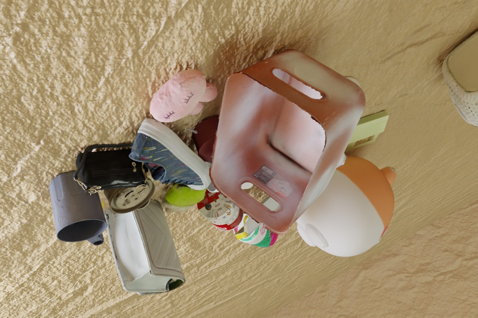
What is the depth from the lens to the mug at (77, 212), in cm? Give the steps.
Opposite edges: (71, 170), (82, 241)
True span across the line of sight ≈ 13.1 cm
Span in pixels = sqrt((82 - 71)^2 + (241 - 170)^2) = 72 px
Focal length ≈ 420 px
Distance from the camera = focal length * true span / span in pixels = 420 * 13.1 / 72 = 76.4 cm
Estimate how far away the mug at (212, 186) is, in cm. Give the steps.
Opposite edges: (204, 163), (252, 187)
True span across the line of sight ≈ 11.8 cm
Span in pixels = sqrt((252 - 204)^2 + (187 - 163)^2) = 54 px
Distance from the camera = focal length * true span / span in pixels = 420 * 11.8 / 54 = 91.8 cm
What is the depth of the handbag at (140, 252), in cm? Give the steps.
Opposite edges: (134, 210), (158, 293)
True span across the line of sight ≈ 18.7 cm
Span in pixels = sqrt((158 - 134)^2 + (293 - 210)^2) = 86 px
Distance from the camera = focal length * true span / span in pixels = 420 * 18.7 / 86 = 91.3 cm
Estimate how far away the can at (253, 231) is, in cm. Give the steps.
Opposite edges: (238, 225), (273, 244)
True span across the line of sight ≈ 12.1 cm
Span in pixels = sqrt((273 - 238)^2 + (244 - 225)^2) = 40 px
Distance from the camera = focal length * true span / span in pixels = 420 * 12.1 / 40 = 127.0 cm
